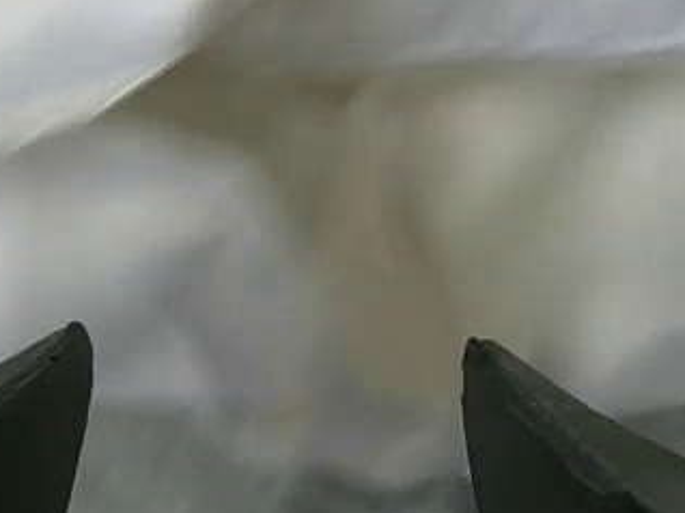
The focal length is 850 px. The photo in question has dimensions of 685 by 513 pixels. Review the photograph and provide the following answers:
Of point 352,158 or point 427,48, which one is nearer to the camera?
point 427,48

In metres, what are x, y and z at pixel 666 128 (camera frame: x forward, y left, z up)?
(0.226, -0.086, 0.034)

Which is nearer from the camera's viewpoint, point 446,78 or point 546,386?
point 546,386

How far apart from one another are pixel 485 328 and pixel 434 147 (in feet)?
0.176

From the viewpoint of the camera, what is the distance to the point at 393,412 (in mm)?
229

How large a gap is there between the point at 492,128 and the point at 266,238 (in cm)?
7.2

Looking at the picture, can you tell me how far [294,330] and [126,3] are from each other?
12.6cm

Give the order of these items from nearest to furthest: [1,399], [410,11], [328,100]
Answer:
1. [1,399]
2. [410,11]
3. [328,100]

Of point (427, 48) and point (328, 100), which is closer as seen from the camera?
point (427, 48)

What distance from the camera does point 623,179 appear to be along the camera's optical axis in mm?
226

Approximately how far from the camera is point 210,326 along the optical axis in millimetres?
245

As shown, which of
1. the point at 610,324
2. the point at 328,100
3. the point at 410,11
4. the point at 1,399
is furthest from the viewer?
the point at 328,100

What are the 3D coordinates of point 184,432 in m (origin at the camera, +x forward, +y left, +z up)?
(0.243, 0.046, -0.051)

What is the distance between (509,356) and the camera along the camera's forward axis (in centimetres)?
13.4

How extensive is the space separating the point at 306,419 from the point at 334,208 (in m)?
0.061

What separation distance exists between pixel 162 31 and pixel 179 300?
0.119m

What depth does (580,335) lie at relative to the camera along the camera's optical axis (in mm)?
221

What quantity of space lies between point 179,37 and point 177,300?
0.390 ft

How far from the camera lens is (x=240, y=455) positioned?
0.237 metres

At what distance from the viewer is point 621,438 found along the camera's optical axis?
0.325 ft

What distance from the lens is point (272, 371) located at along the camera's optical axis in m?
0.240

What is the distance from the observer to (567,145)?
23.2 cm

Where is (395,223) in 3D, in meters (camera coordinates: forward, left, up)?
(0.240, -0.015, 0.009)
